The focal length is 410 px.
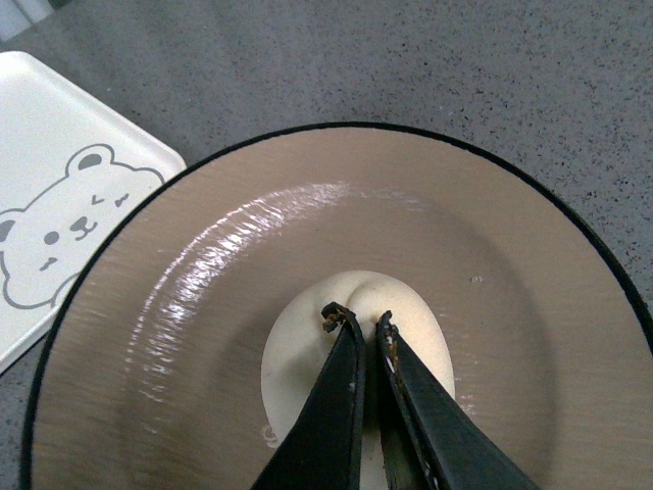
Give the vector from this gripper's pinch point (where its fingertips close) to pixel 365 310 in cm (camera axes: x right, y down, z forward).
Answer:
(0.1, -0.7, -0.1)

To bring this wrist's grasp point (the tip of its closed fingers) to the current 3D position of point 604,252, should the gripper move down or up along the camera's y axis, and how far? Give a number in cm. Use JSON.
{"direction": "up", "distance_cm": 2.1}

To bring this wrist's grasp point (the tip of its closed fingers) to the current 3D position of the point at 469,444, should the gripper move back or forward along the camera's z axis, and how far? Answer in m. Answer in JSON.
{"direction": "back", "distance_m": 0.039}

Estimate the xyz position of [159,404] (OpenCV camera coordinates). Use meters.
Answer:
(-0.068, 0.062, 0.164)

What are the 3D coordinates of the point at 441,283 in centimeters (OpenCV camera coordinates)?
(5.0, 1.4, 17.8)

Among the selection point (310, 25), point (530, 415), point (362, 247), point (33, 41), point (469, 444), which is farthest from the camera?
point (33, 41)

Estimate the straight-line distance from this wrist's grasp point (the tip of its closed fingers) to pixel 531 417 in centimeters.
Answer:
8.3

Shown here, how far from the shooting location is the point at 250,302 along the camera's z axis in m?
0.189

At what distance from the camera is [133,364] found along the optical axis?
0.549ft

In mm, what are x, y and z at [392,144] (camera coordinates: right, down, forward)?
(32, -51, 196)

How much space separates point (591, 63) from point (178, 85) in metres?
0.303

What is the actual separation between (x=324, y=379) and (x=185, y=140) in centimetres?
25.7

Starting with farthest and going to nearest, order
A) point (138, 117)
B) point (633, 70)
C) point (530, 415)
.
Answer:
point (138, 117) → point (633, 70) → point (530, 415)

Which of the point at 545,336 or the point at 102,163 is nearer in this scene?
the point at 545,336

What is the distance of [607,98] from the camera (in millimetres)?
257

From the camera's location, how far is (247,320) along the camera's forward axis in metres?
0.186

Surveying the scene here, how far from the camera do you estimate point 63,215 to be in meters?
0.269

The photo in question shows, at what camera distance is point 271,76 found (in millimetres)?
314

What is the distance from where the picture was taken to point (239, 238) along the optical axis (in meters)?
0.199

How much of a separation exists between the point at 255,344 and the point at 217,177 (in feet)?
0.271

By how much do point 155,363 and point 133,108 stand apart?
0.753ft

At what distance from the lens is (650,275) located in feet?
0.641

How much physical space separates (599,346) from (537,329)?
2.1 centimetres

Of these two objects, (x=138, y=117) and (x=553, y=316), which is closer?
(x=553, y=316)

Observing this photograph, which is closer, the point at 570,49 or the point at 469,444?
the point at 469,444

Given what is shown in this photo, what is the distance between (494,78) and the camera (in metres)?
0.280

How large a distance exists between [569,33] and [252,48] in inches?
9.57
